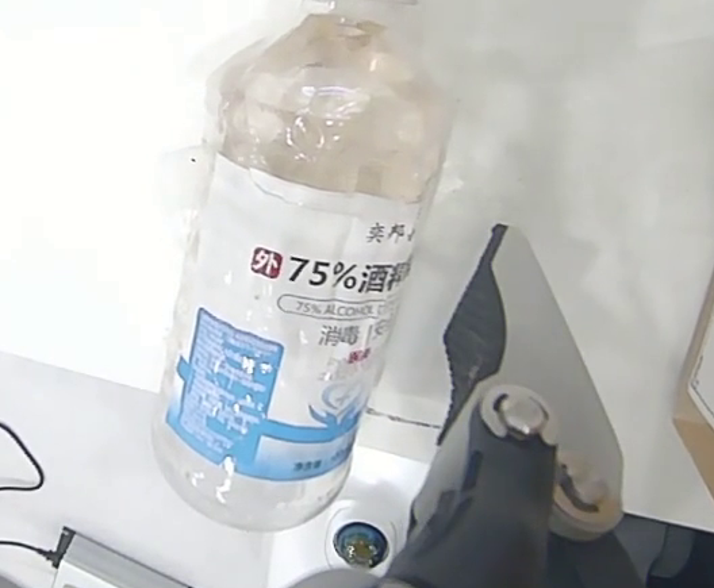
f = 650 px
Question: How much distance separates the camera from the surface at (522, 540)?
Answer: I'd estimate 8.2 cm.

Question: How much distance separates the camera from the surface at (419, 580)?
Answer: I'd estimate 7.5 cm.

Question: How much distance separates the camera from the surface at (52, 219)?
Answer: I'd estimate 23.0 cm.

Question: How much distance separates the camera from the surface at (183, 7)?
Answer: I'd estimate 19.0 cm.

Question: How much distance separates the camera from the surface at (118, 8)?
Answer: I'd estimate 19.1 cm.

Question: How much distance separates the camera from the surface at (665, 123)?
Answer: I'd estimate 20.6 cm.

